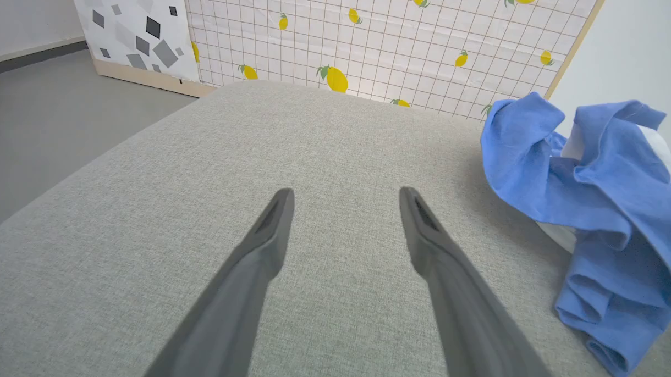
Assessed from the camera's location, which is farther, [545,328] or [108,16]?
[108,16]

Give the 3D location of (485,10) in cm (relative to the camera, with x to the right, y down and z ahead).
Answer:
(41.9, -49.7, 70.5)

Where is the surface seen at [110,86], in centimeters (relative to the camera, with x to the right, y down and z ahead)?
(-97.0, -44.3, 112.8)

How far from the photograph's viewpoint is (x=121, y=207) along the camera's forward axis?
0.741ft

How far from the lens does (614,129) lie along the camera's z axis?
21.0cm

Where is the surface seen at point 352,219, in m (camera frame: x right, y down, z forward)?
(0.015, 0.026, 0.230)

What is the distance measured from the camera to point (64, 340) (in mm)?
157

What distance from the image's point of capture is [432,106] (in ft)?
2.963

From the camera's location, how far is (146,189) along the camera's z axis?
24.2 cm

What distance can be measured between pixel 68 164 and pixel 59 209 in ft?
2.493

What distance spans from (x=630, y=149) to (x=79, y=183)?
0.495 meters

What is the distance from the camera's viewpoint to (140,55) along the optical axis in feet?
3.409

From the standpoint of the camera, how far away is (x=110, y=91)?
1.092 m

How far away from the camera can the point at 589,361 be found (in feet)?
0.543

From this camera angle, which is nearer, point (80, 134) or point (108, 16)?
point (80, 134)

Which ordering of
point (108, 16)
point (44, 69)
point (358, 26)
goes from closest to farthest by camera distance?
point (358, 26) < point (108, 16) < point (44, 69)

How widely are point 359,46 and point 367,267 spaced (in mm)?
825

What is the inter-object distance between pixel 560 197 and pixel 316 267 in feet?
0.656

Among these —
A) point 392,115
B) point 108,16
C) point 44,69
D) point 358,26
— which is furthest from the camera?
point 44,69

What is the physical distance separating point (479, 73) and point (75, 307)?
98.7 cm

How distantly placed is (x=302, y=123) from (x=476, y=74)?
0.724 meters

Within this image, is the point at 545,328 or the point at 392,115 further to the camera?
the point at 392,115

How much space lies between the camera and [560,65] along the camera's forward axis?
738 millimetres
